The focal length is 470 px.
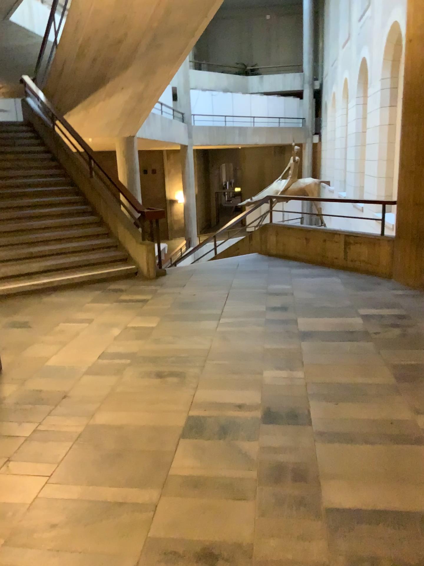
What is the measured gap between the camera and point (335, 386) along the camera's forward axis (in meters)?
3.20

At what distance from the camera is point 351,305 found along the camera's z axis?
490 cm

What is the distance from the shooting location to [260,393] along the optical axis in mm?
3166

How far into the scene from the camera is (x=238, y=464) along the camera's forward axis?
8.03 ft

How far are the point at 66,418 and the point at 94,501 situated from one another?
84 centimetres

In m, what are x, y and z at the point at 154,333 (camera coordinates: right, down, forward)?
(-0.52, 0.52, 4.34)

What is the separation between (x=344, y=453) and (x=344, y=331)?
1.80 metres

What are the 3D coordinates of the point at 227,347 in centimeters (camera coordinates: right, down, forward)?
(14, 59, 397)

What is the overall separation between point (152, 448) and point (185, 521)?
0.60 metres

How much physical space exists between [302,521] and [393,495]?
464 millimetres

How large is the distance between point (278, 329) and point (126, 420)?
185cm

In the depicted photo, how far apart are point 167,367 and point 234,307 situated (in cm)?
151

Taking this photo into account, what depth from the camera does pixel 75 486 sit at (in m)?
2.33

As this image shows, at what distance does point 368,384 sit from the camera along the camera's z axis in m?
3.22

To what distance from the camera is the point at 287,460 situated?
2.46 metres

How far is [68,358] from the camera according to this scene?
12.7 ft

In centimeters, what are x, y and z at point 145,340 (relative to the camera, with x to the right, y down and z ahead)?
(-58, 56, 419)

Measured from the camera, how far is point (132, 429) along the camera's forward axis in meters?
2.81

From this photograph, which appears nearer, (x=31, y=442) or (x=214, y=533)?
(x=214, y=533)
